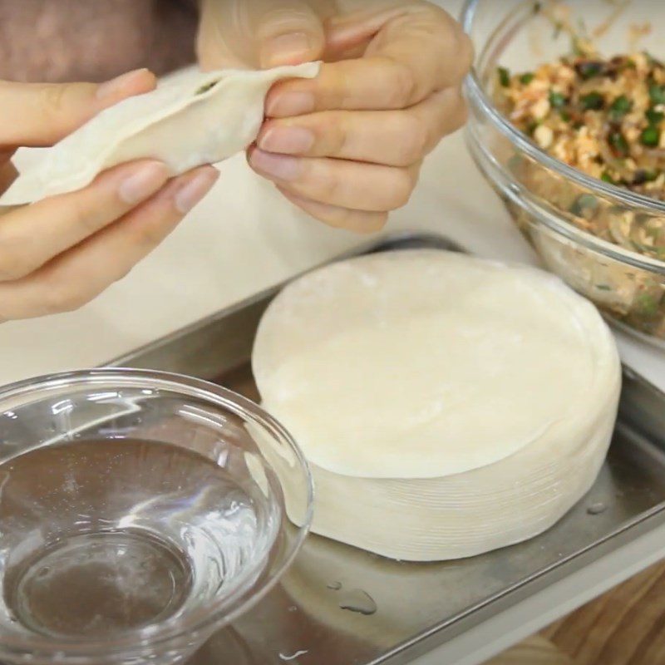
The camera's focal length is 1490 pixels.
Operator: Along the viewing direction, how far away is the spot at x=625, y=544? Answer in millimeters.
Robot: 370 millimeters.
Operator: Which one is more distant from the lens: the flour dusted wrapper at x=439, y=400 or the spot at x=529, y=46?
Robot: The spot at x=529, y=46.
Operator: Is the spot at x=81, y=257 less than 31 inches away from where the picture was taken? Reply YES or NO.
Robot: YES.
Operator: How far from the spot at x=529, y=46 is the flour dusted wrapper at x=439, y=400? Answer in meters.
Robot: 0.175 meters.
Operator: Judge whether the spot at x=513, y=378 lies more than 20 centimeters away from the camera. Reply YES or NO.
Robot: YES.
